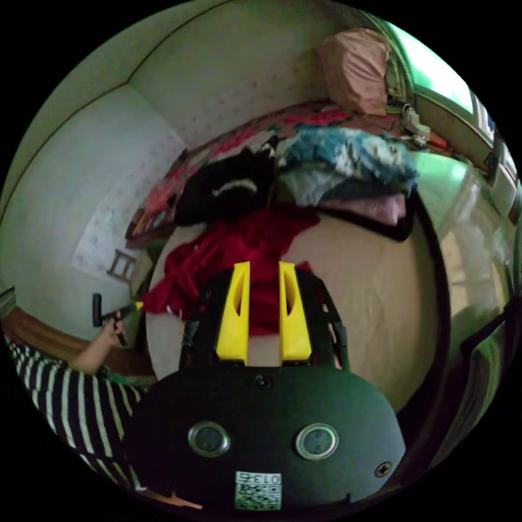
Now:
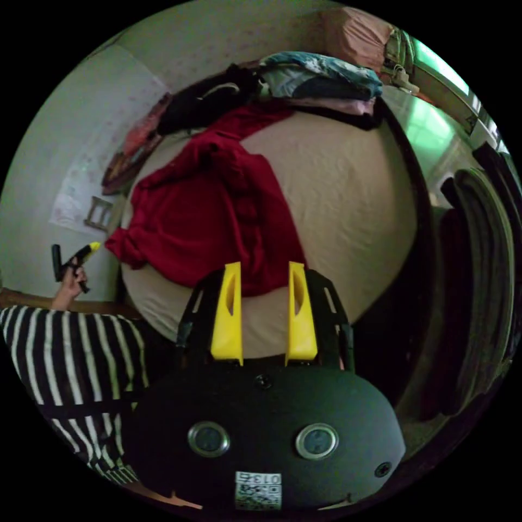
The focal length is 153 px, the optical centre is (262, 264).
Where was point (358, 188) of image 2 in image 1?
[385, 333]
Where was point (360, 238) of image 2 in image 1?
[378, 383]
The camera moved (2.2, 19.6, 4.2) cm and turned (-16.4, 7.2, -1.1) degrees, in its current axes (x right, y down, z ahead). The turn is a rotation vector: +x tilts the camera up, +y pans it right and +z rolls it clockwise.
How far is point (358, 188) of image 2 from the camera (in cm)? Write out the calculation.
Match in image 1: (385, 333)
Lens distortion: too large to triangulate
Estimated depth ≈ 22.5 cm
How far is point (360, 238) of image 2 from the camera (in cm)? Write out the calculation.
Match in image 1: (378, 383)
Lens distortion: too large to triangulate
Estimated depth ≈ 21.5 cm
